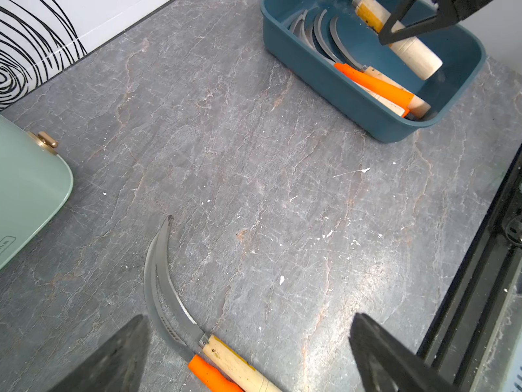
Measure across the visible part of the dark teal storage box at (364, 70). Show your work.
Real size ≈ 32.9 cm
Opposite edges: (267, 48), (461, 93)
Size in pixels = √((461 − 267)² + (93 − 48)²) = 199 px
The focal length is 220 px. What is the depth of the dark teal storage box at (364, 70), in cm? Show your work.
Depth = focal length × real size / size in pixels = 220 × 32.9 / 199 = 36.4 cm
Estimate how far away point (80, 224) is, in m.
0.318
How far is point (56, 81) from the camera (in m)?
0.393
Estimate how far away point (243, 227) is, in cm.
32.9
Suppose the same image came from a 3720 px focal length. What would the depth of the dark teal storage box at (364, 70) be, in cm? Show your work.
Depth = focal length × real size / size in pixels = 3720 × 32.9 / 199 = 615.0 cm
